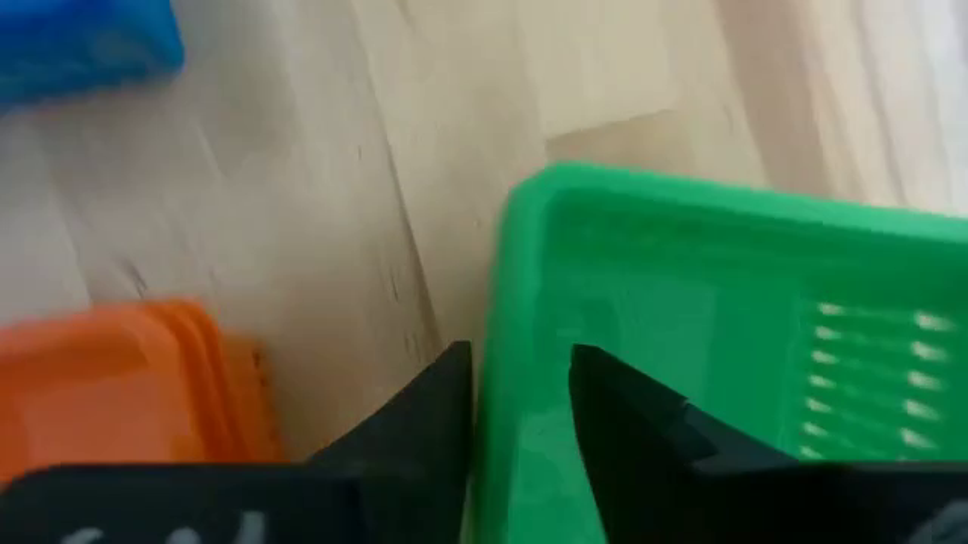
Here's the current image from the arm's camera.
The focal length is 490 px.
If a spotlight crossed the photo starting at the right edge, would it light the blue basket at (123, 47) before or after lighting the centre?
after
Is the green basket at (778, 299) closer to the image's right edge than to its left edge?
yes
If the robot was trying to centre the green basket at (778, 299), did its aim overshoot to the left?
yes
